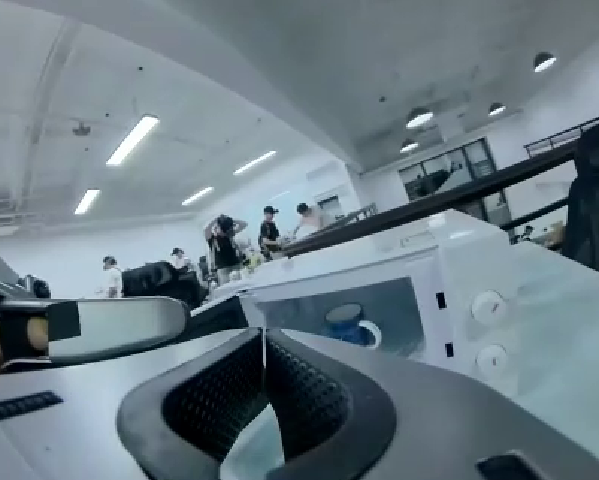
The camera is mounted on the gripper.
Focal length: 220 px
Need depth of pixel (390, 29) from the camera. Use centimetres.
Close to 225.1 cm.

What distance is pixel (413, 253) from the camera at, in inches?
Approximately 11.0 in.

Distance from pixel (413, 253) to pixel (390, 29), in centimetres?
approx 363.1 cm

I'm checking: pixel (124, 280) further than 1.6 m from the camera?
no

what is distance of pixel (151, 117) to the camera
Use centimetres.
It's about 193.3 cm away.

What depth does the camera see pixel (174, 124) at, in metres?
It's about 3.112 m away.

